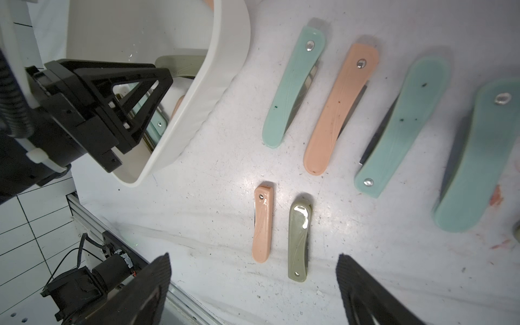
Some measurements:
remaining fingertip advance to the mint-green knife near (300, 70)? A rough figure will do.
4 inches along the approach axis.

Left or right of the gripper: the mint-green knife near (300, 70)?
Right, as far as I can tell.

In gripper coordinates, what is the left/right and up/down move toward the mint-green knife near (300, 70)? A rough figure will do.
It's 2 inches to the right and 3 inches up in the gripper's frame.

